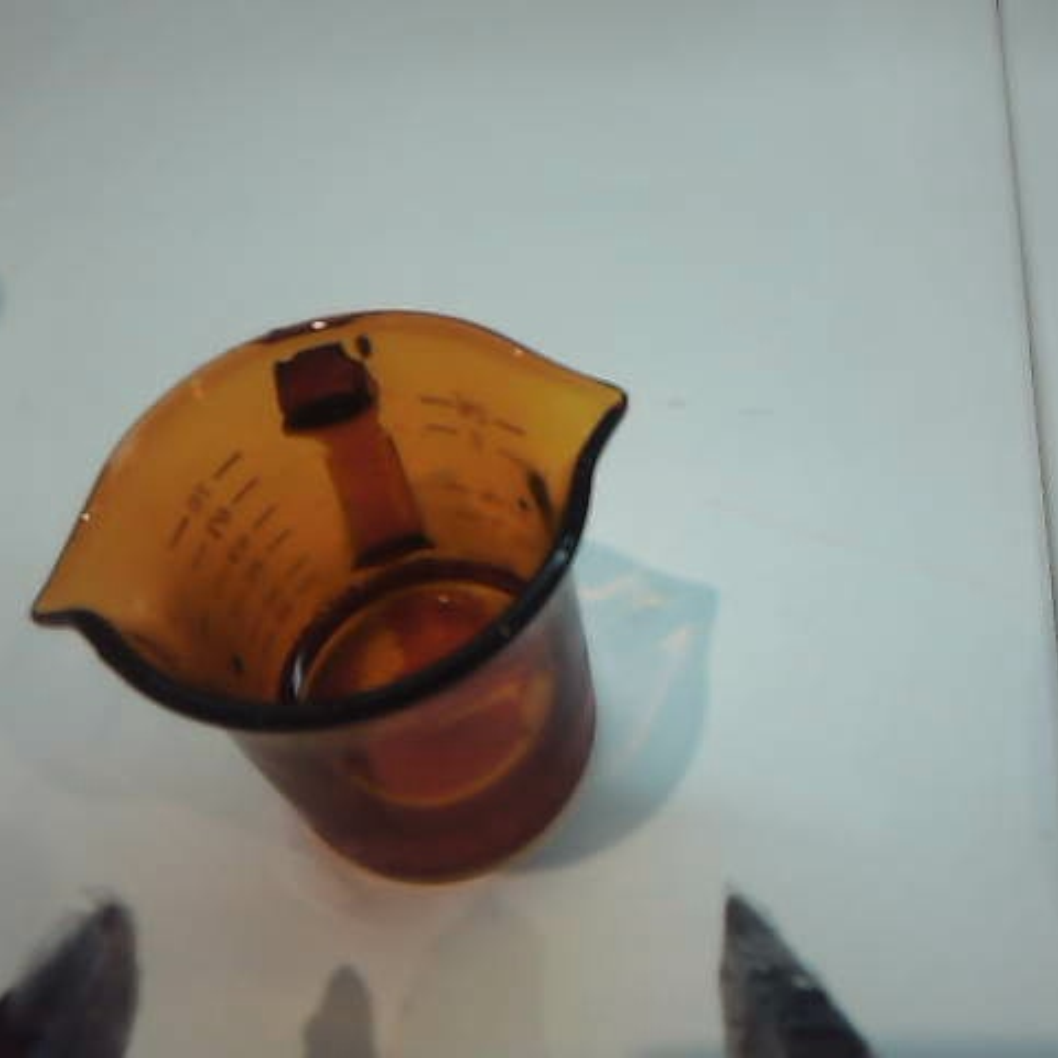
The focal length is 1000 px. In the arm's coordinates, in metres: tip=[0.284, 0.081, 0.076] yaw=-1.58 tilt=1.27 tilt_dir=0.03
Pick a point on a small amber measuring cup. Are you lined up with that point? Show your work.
Small amber measuring cup: at (316, 556)
Going straight down, the gripper lands at: (506, 1049)
Offset right in the picture ≈ -0.027 m
Offset up in the picture ≈ 0.062 m
Picture right, in the arm's axes = (cos(yaw), sin(yaw)) = (cos(-1.58), sin(-1.58)) = (-0.009, -1.000)
Picture up, in the arm's axes = (-sin(yaw), cos(yaw)) = (1.000, -0.009)
Move = offset right · picture right + offset up · picture up = -0.027 · (-0.009, -1.000) + 0.062 · (1.000, -0.009) = (0.062, 0.026) m
New position = tip + move = (0.284, 0.081) + (0.062, 0.026) = (0.346, 0.107) m
Length of the move = √(0.062² + 0.026²) = 0.067 m
Lined up (within 0.02 m)? 0.067 ≥ 0.02, so no
